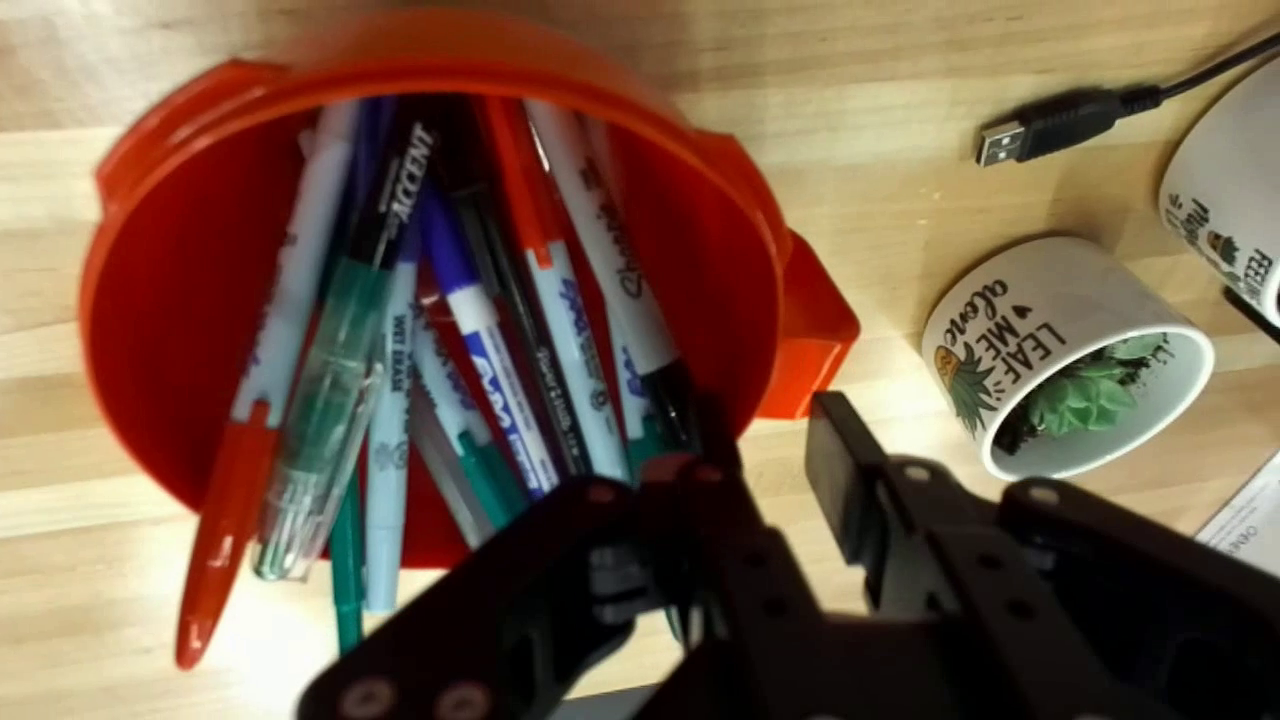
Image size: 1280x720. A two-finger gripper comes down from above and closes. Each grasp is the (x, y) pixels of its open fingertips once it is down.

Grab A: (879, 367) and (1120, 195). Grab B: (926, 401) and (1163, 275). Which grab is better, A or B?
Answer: B

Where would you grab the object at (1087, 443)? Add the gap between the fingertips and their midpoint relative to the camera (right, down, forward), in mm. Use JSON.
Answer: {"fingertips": [[939, 417], [1161, 274]], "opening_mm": 90, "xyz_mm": [151, -4, 275]}

